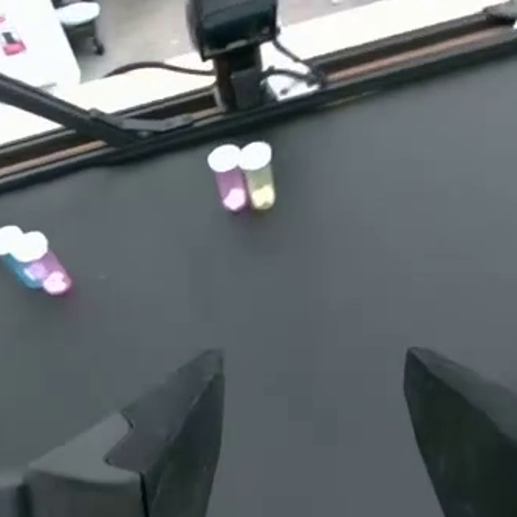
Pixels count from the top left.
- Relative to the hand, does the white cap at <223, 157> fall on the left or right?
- left
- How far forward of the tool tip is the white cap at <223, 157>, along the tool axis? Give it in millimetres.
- 369 millimetres
